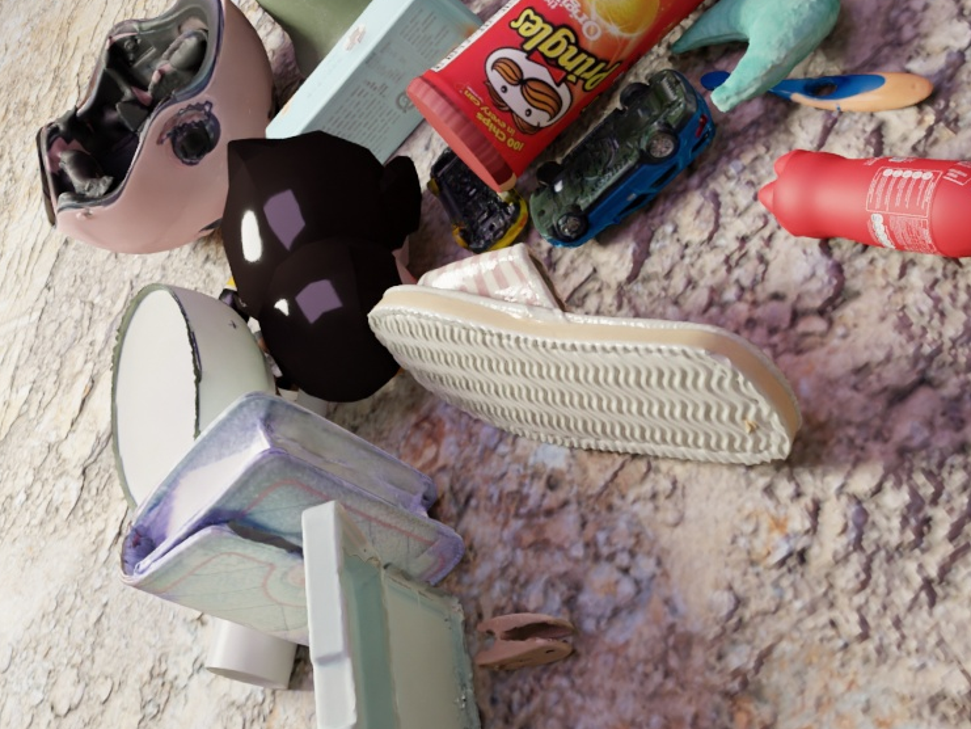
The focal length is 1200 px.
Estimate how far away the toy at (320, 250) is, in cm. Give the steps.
Endpoints: (322, 131), (322, 400)
Physical size: about 17.6 cm
Size in the image = 400 - 131 = 269 px
Distance = focal length * physical size / size in the image = 1200 * 17.6 / 269 = 78.5 cm
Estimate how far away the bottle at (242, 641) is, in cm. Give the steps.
Endpoints: (306, 395), (242, 682)
Physical size: about 18.8 cm
Size in the image = sqrt((306 - 242)^2 + (682 - 395)^2) = 294 px
Distance = focal length * physical size / size in the image = 1200 * 18.8 / 294 = 76.7 cm
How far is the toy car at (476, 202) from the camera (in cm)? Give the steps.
Endpoints: (430, 169), (525, 231)
Physical size: about 7.4 cm
Size in the image = sqrt((525 - 430)^2 + (231 - 169)^2) = 113 px
Distance = focal length * physical size / size in the image = 1200 * 7.4 / 113 = 78.6 cm
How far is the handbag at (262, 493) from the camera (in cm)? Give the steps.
Endpoints: (181, 458), (435, 585)
Physical size: about 15.6 cm
Size in the image = sqrt((435 - 181)^2 + (585 - 458)^2) = 284 px
Distance = focal length * physical size / size in the image = 1200 * 15.6 / 284 = 65.9 cm
